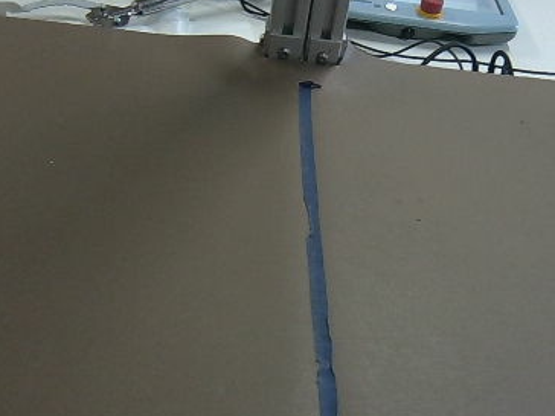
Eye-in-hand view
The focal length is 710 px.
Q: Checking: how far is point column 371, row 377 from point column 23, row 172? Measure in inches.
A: 10.1 inches
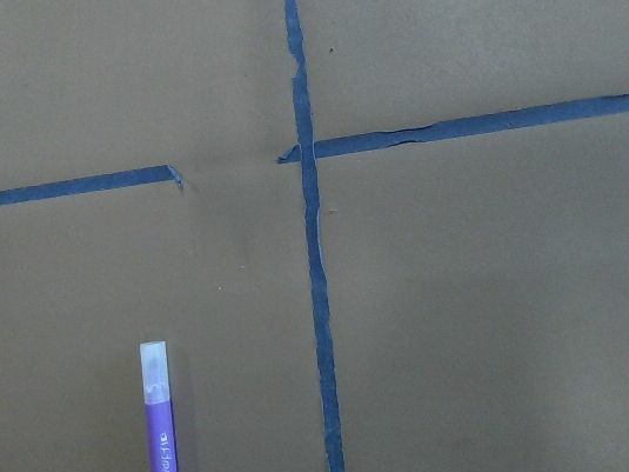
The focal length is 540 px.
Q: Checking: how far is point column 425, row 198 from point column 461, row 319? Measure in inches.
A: 2.7 inches
